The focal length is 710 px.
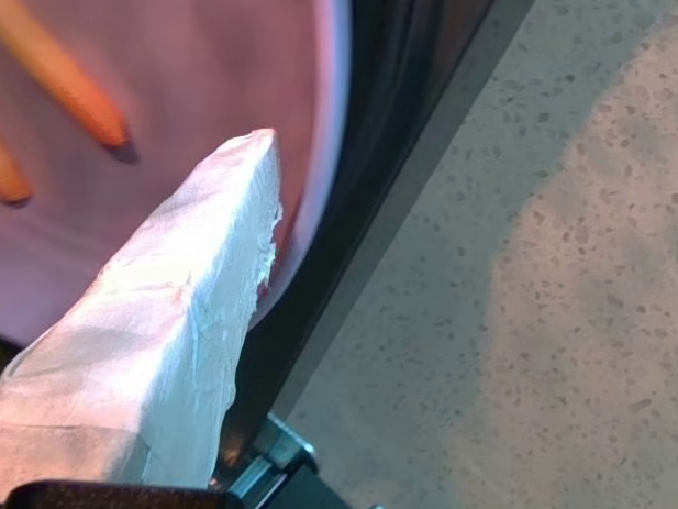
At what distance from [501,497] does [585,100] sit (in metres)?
0.178

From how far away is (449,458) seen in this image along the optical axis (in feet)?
0.967

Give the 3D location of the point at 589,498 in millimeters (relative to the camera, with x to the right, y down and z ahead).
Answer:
(97, 95, 267)

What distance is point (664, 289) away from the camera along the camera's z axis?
204 mm

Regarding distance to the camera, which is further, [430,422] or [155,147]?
[430,422]

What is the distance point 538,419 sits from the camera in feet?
0.850

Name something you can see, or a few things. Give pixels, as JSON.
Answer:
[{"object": "sill", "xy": [429, 25]}]

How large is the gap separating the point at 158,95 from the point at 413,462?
192 millimetres

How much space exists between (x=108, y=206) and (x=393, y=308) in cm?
10.3

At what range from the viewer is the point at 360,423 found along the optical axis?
309 millimetres

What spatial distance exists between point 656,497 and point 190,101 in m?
0.211

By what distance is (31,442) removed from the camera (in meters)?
0.074

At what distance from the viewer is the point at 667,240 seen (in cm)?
19.6

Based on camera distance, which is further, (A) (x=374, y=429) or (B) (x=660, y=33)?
(A) (x=374, y=429)

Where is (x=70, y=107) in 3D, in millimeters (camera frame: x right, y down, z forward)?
(-71, -40, 200)

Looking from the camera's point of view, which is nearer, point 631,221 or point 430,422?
point 631,221

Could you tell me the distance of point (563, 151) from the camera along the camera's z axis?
7.77 inches

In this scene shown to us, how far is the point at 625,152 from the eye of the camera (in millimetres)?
188
